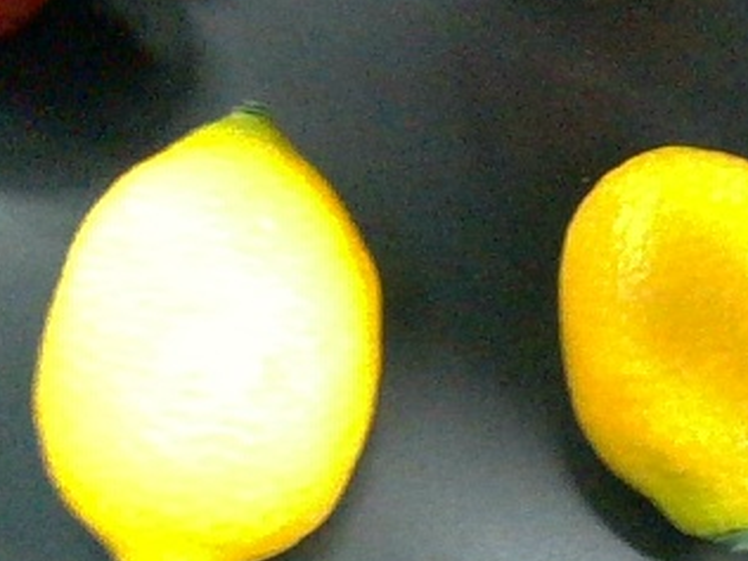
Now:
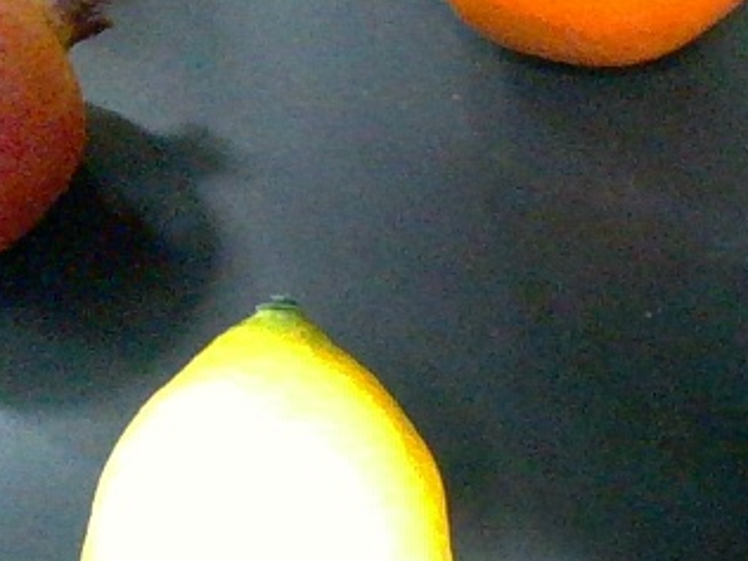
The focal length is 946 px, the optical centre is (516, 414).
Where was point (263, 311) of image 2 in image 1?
[236, 113]
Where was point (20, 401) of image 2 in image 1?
out of view
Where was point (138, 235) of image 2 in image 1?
[122, 43]
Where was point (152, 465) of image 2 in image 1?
[125, 228]
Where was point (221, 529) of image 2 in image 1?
[180, 287]
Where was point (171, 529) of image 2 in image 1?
[137, 282]
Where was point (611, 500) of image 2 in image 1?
[526, 335]
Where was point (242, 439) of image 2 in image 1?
[206, 214]
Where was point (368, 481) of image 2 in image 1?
[311, 269]
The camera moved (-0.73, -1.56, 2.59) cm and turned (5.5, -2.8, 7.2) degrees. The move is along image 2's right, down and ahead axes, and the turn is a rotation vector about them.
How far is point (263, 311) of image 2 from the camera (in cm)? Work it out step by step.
Match in image 1: (236, 113)
Lens distortion: small
Corrected for the turn = (236, 113) rotated by (-5.5, 2.8, -7.2) degrees = (263, 246)
Parallax in y = 246 - 311 = -65 px
Pixels from centre = 246 - 414 = -168 px
Depth = (focal length · move down - pixels from centre · move ahead) / parallax = (946 · (-1.56) - (-168) · 2.59) / (-65) = (-1475.76 - (-435.12)) / (-65) = -1040.64 / (-65) = 16.0 cm
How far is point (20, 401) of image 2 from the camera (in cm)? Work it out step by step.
Match in image 1: out of view, so can't triangulate
Depth by eye ≈ 21.1 cm
